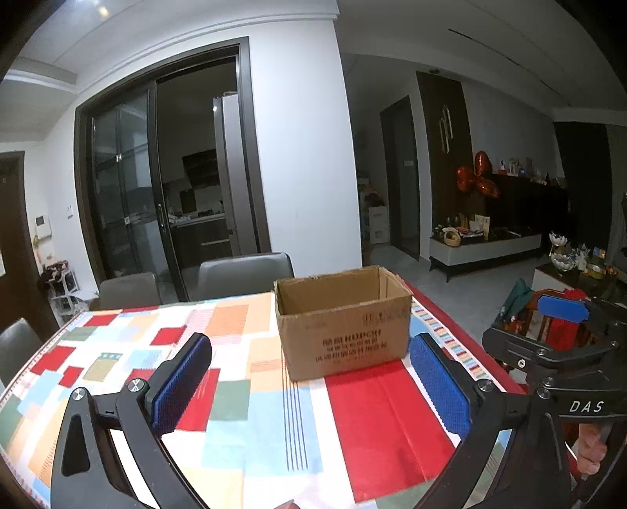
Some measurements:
In this photo, of the spot at x=274, y=386 and the spot at x=200, y=269, the one closer to the camera is the spot at x=274, y=386.
Between the spot at x=324, y=367 and the spot at x=271, y=260, the one lying at greater depth is the spot at x=271, y=260.
Of the spot at x=490, y=286 and the spot at x=438, y=200, the one in front from the camera's view is the spot at x=490, y=286.
A string stretched from the spot at x=200, y=269 to the spot at x=490, y=286 would measure 2559 millimetres.
Measured point to point, the spot at x=274, y=386 and the spot at x=438, y=200 are 2615 millimetres apart.
